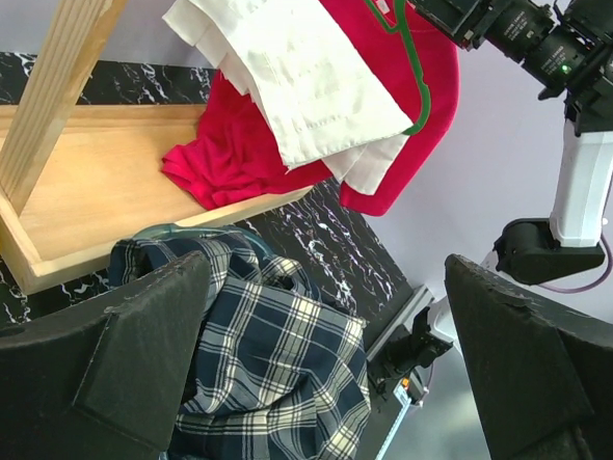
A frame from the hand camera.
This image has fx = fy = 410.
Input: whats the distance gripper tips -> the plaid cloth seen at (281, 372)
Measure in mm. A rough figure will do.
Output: Approx. 379 millimetres.
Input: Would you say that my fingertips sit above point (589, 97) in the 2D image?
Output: No.
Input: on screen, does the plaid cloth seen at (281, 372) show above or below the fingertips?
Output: Below.
